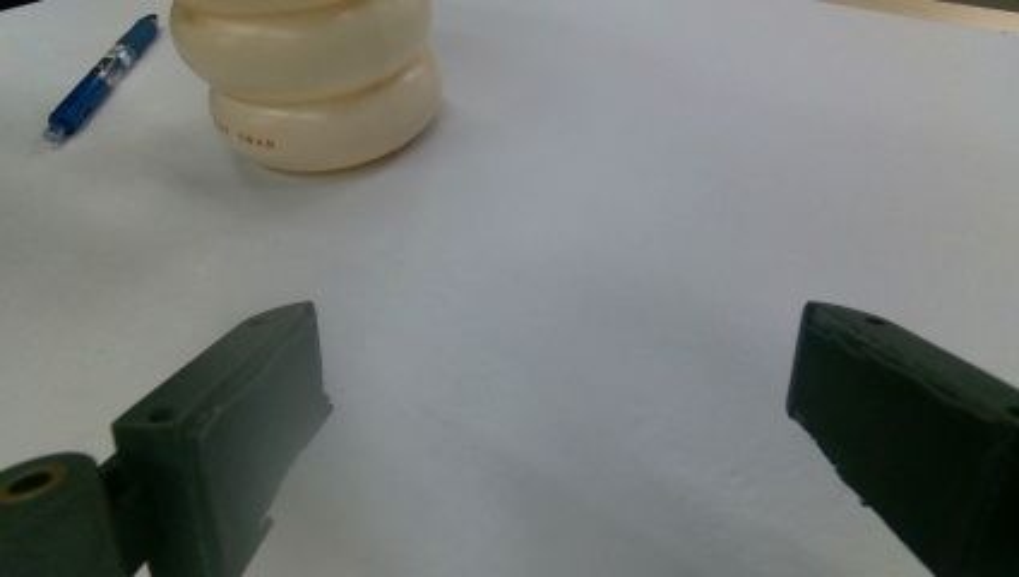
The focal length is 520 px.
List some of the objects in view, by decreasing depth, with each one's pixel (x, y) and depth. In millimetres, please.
- blue pen: [99, 82], 280 mm
- cream ribbed plastic container: [296, 85], 189 mm

